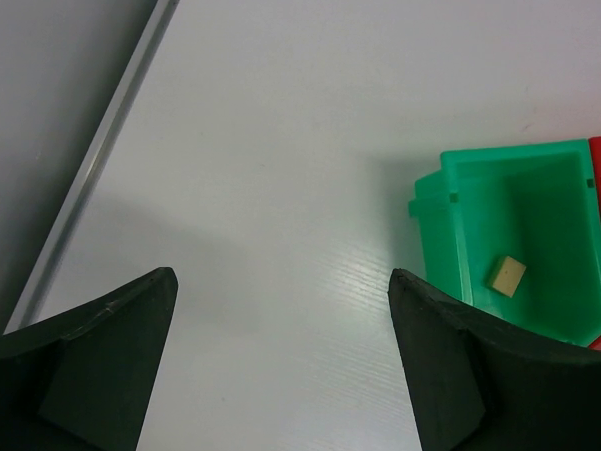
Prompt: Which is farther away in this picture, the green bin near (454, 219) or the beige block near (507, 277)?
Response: I think the beige block.

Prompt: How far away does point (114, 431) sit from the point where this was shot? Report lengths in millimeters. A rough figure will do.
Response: 99 mm or so.

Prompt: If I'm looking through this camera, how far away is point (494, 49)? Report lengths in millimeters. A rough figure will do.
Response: Point (494, 49) sits about 378 mm away.

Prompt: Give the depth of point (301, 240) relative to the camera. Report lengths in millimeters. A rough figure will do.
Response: It's roughly 342 mm from the lens.

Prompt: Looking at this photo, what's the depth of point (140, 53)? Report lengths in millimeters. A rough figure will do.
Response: 356 mm from the camera.

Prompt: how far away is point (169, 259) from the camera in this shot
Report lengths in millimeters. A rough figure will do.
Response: Estimated at 330 mm.

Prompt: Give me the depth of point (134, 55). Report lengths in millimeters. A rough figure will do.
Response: Close to 358 mm.

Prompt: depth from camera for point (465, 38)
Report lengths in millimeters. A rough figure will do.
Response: It's about 377 mm away.

